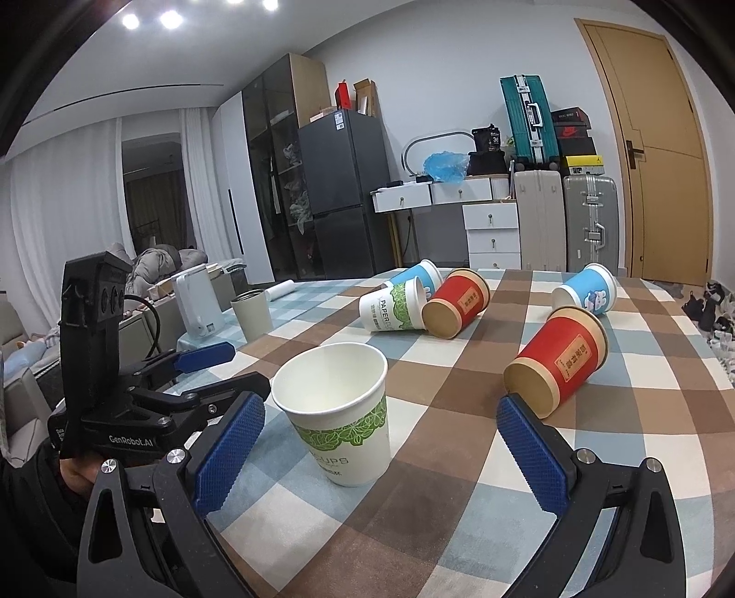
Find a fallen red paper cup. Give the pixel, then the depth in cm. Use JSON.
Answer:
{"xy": [558, 364], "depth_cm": 17.6}

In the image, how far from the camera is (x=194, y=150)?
7.710 ft

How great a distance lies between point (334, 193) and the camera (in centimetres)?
201.1

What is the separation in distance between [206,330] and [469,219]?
156.0 centimetres

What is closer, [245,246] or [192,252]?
[192,252]

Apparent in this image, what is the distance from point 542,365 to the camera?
0.18 metres

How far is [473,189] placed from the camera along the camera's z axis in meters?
1.56

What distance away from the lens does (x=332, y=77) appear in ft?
6.77

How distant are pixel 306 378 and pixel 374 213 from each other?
6.727 ft

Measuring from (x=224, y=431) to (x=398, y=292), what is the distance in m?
0.31

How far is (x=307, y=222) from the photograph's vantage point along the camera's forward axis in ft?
7.94

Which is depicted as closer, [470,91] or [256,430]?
[256,430]

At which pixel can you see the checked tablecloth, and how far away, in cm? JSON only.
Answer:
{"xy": [460, 497], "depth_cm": 14.9}

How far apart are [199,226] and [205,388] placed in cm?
345.6

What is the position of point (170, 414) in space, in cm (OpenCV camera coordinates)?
(-10.7, 4.9, 10.7)

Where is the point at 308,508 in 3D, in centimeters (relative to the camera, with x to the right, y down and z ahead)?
(-5.0, 13.1, 15.7)

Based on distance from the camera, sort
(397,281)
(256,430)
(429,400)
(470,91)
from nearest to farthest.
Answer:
(256,430)
(429,400)
(397,281)
(470,91)

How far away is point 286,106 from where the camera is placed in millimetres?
1980

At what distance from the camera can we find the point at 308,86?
6.328 feet
